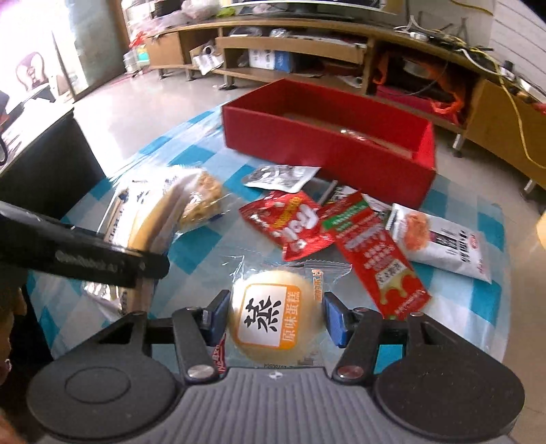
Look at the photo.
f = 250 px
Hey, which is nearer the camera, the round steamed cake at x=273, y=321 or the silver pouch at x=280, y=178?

the round steamed cake

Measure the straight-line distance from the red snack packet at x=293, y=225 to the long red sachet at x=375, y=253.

3.4 in

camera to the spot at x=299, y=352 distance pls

4.3 in

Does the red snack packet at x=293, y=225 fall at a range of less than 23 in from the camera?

yes

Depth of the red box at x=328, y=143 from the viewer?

10.8 in

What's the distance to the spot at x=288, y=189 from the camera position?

10.7 in

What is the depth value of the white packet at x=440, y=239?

9.2 in

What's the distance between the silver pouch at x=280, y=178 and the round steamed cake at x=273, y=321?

8.0 in

